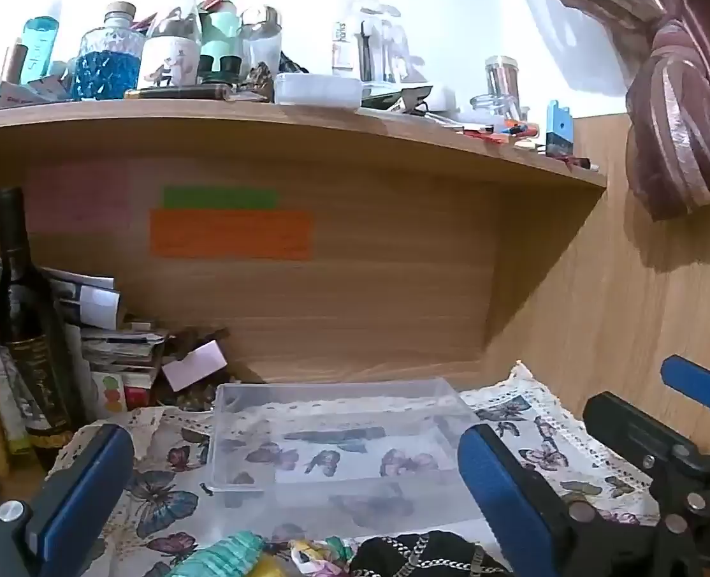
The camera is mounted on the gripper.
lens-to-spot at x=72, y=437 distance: 26.7 centimetres
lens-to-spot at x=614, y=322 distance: 40.6 centimetres
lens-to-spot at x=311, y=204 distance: 50.7 centimetres
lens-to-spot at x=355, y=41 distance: 44.2 centimetres
